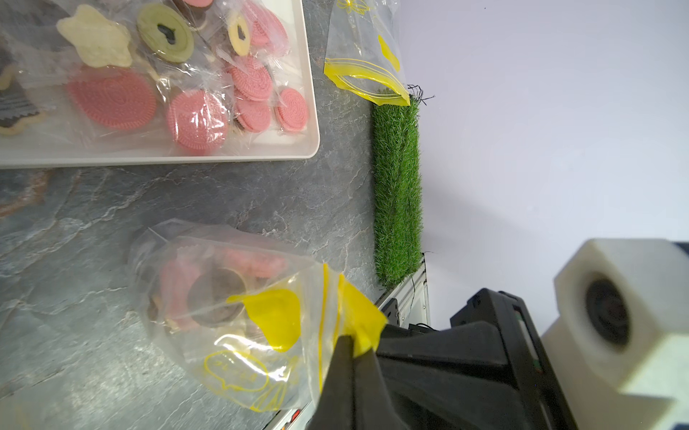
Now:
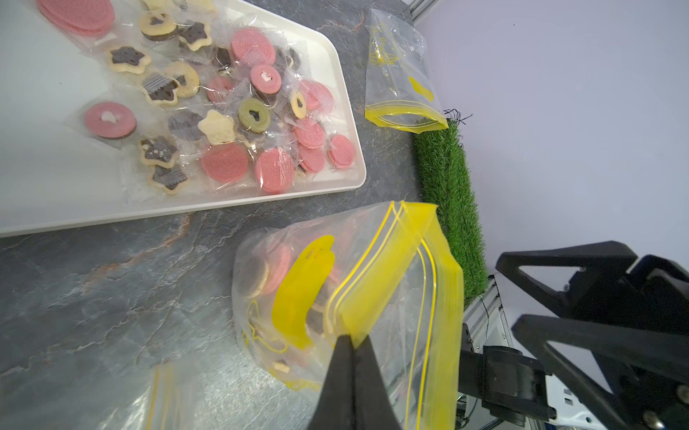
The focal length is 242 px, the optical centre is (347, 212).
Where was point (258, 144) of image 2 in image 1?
[172, 80]
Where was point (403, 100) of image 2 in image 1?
[368, 62]
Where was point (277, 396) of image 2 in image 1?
[190, 399]
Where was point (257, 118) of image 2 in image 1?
[172, 40]
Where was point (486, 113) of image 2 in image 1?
[444, 96]
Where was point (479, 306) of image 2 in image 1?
[409, 282]
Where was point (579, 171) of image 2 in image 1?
[510, 170]
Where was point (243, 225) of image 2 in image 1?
[146, 193]
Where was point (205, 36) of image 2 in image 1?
out of view
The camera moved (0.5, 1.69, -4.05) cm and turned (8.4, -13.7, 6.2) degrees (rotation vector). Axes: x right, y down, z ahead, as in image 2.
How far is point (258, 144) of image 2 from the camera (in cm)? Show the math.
Same point in image 1: (172, 80)
Lens distortion: small, but non-square pixels can throw off triangulation
Estimated depth ≈ 24.8 cm
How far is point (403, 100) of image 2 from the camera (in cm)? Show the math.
Same point in image 1: (368, 62)
Lens distortion: small, but non-square pixels can throw off triangulation
Estimated depth ≈ 41.7 cm
